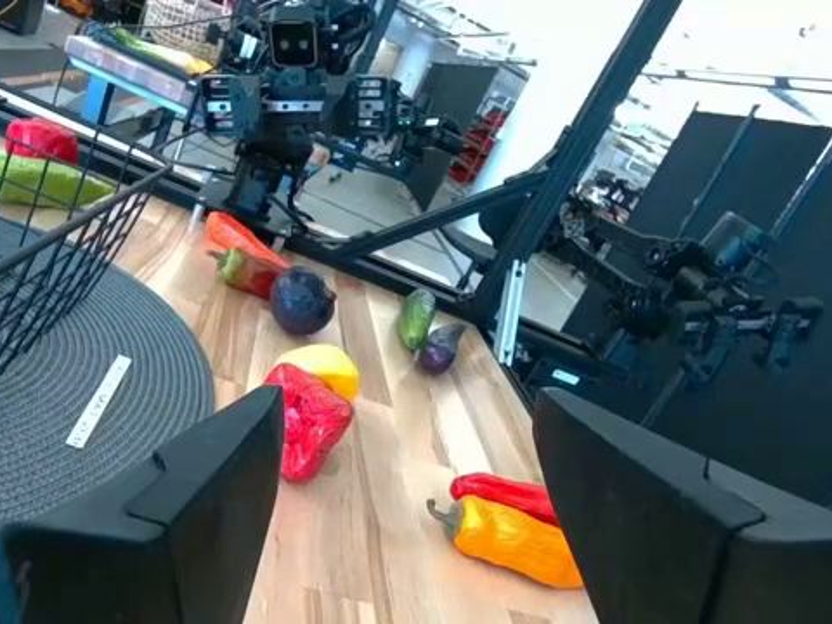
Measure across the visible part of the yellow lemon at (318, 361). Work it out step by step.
True size ~ 5.4 cm
Edge pixels: (295, 349), (358, 381)
Size in pixels = sqrt((358 - 295)**2 + (381 - 349)**2) = 71 px
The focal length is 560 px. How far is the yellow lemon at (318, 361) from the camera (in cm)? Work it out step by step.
Distance = focal length * true size / size in pixels = 560 * 5.4 / 71 = 42.6 cm
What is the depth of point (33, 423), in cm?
30.4
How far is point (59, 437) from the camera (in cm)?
30.4
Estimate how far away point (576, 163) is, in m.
0.716
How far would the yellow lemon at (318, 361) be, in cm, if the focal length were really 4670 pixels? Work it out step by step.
Distance = focal length * true size / size in pixels = 4670 * 5.4 / 71 = 355.2 cm
